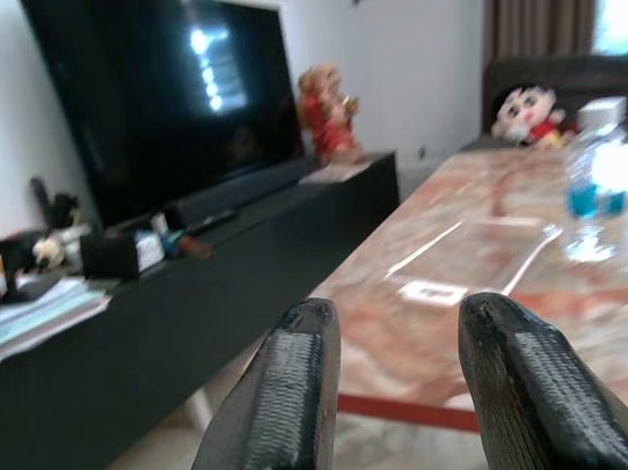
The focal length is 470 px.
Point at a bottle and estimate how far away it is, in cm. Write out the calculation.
Position in the image: (597, 193)
Opposite edges: (595, 261), (598, 100)
Apparent size = √((598 − 595)² + (261 − 100)²) = 161 px
Real size ≈ 14.5 cm
Depth = focal length × real size ÷ apparent size = 470 × 14.5 ÷ 161 = 42.3 cm
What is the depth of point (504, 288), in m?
0.41
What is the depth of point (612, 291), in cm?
38.9
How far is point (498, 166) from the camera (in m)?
0.91
